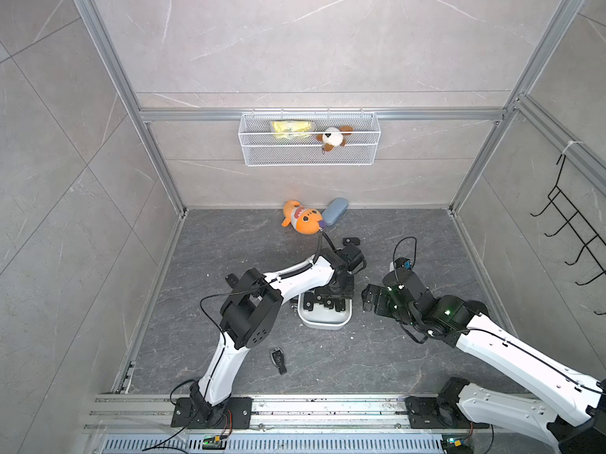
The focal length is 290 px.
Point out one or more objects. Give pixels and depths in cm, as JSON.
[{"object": "yellow item in basket", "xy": [281, 129], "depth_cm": 85.5}, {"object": "blue grey pouch", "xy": [336, 207], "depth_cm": 120.1}, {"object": "orange plush toy", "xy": [307, 221], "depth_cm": 107.2}, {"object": "aluminium base rail", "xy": [332, 425], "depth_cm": 74.3}, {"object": "black silver key front", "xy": [277, 356], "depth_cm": 83.4}, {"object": "brown white plush dog", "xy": [332, 137], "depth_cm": 87.2}]
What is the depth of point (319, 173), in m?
1.134
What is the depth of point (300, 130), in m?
0.857
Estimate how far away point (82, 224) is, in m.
0.730
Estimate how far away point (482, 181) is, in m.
1.102
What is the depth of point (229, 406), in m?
0.760
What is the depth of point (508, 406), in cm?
54.7
